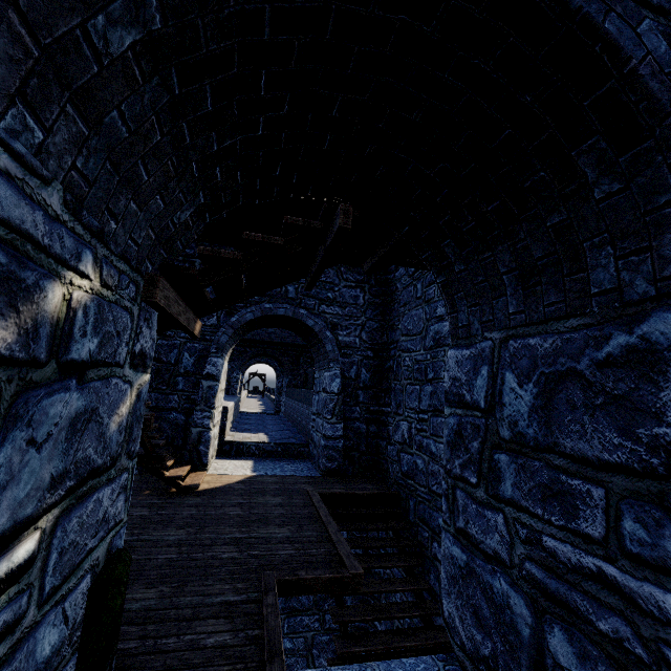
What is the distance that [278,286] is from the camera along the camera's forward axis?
4.01 m

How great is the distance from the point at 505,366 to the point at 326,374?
22.5 ft

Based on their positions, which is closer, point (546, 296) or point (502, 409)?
point (546, 296)

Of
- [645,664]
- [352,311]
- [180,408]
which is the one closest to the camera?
[645,664]

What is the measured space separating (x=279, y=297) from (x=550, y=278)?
753 cm

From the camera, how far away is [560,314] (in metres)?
2.24

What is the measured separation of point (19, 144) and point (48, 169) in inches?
6.2

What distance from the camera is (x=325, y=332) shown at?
924 cm

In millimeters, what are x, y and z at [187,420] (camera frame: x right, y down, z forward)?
(-3631, 2091, 8211)

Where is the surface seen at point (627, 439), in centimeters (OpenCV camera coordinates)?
(153, 55, 176)

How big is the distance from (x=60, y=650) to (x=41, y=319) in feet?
6.00

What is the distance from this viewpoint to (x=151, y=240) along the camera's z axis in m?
2.35

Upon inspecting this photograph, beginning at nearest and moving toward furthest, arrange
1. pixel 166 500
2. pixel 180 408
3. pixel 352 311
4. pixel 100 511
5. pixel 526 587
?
pixel 100 511 → pixel 526 587 → pixel 166 500 → pixel 180 408 → pixel 352 311

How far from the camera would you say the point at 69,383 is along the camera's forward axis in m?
1.59

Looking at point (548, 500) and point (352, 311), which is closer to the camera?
point (548, 500)

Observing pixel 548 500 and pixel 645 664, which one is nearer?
pixel 645 664

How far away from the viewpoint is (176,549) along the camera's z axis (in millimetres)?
4402

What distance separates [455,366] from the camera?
3.35 m

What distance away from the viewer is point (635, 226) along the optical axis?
70.1 inches

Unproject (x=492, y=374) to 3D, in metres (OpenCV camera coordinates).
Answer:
(1.32, 0.33, 2.82)

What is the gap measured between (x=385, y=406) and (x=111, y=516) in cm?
742

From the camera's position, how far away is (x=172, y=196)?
2.28 meters

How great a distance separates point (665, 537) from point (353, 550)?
8.59m
